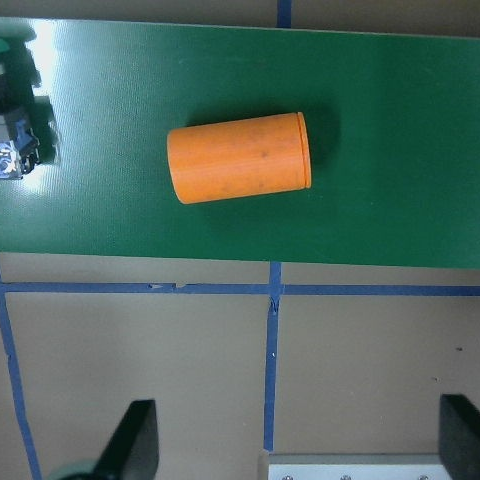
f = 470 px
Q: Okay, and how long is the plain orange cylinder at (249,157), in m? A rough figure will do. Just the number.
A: 0.08
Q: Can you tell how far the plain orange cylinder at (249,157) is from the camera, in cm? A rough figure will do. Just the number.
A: 26
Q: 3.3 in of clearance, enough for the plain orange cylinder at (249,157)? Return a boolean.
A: True
